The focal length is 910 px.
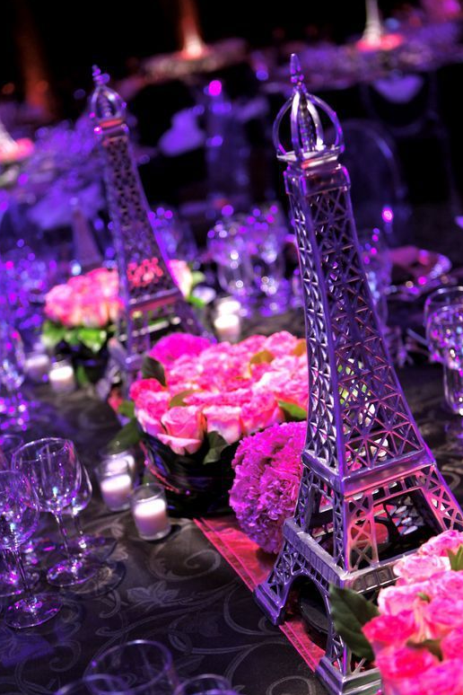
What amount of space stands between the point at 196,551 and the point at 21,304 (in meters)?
2.15

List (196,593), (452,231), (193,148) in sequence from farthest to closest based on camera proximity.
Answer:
(193,148) → (452,231) → (196,593)

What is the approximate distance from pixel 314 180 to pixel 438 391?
51.6 inches

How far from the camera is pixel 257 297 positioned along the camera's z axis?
12.0ft

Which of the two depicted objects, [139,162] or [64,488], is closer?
[64,488]

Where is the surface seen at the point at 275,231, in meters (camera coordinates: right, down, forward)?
(0.17, -0.44, 3.46)

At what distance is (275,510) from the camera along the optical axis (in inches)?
75.8

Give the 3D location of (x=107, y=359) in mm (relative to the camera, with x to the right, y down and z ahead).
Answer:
(-470, 46, 3429)

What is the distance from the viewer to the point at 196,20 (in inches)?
502

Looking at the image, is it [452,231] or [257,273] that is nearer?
[257,273]

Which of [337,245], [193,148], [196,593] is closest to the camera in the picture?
[337,245]

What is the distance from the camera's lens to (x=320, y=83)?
7610 mm

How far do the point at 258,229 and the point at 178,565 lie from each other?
1.64 metres

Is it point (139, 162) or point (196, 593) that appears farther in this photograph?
point (139, 162)

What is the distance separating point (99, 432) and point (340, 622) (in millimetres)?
1725

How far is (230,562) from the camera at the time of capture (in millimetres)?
2083

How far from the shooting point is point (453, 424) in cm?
247

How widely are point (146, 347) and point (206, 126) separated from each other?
5.19m

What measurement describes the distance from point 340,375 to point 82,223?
278cm

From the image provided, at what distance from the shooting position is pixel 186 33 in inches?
501

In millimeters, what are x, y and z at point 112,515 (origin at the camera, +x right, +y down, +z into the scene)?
(-323, 458, 2460)

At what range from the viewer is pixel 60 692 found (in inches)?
45.0

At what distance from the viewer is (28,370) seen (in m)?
3.58
